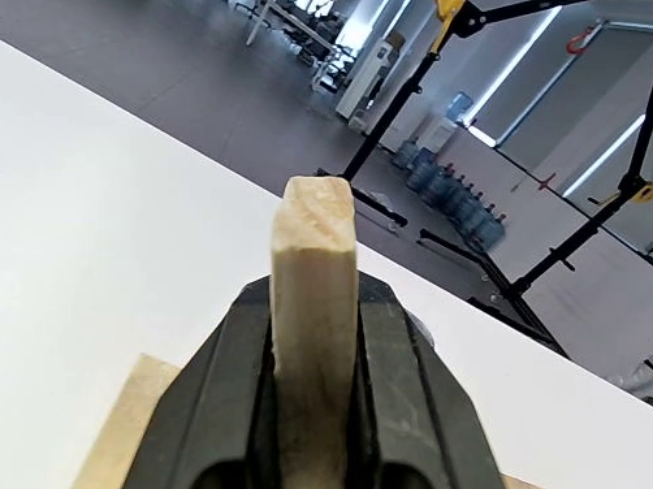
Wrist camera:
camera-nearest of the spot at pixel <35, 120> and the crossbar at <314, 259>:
The crossbar at <314, 259>
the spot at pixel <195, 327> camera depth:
243 millimetres
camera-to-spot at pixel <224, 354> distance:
65 millimetres
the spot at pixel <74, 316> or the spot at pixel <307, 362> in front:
The spot at pixel <307, 362>
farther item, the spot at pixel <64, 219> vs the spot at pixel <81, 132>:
The spot at pixel <81, 132>
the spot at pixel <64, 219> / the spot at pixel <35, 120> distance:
118 millimetres
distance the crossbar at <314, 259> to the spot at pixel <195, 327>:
206 millimetres
